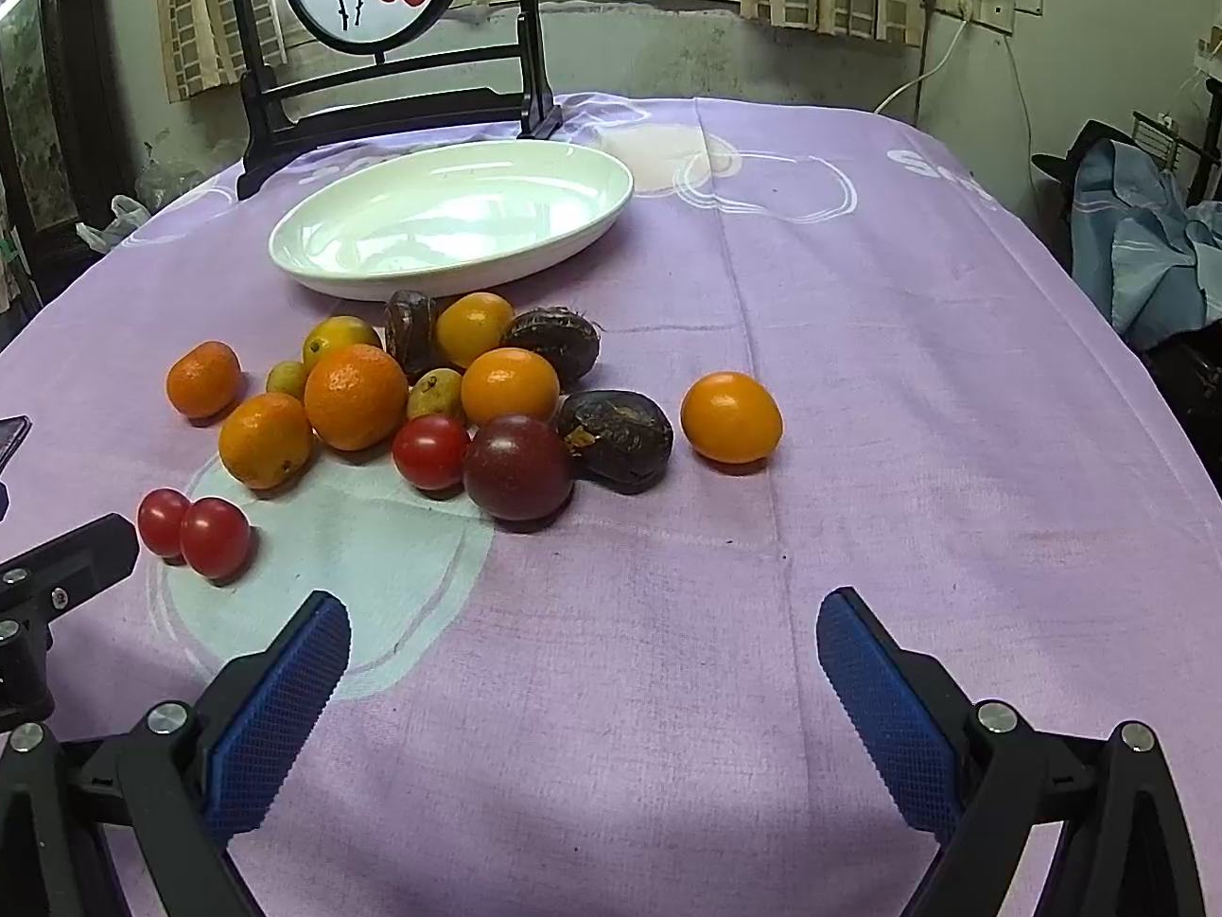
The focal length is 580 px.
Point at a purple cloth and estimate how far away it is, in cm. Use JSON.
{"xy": [589, 779], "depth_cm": 14.1}
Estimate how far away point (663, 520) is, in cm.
20.6
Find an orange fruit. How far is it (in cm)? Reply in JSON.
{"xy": [357, 390], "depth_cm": 22.1}
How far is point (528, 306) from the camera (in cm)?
31.6
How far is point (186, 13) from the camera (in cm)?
76.1
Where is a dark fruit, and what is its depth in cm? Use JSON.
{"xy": [616, 432], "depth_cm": 20.4}
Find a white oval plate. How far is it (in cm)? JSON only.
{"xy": [452, 220], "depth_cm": 40.1}
